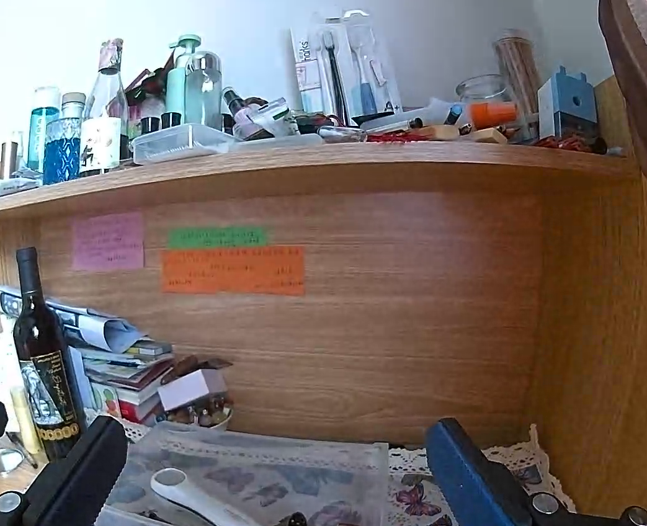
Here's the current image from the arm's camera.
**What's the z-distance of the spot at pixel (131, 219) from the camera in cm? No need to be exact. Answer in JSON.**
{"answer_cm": 51}

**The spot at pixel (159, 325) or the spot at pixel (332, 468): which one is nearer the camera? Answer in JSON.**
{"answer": "spot at pixel (332, 468)"}

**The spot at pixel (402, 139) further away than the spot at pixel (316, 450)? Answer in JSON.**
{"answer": false}

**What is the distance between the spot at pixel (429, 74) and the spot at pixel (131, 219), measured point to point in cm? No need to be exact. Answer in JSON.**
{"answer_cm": 47}

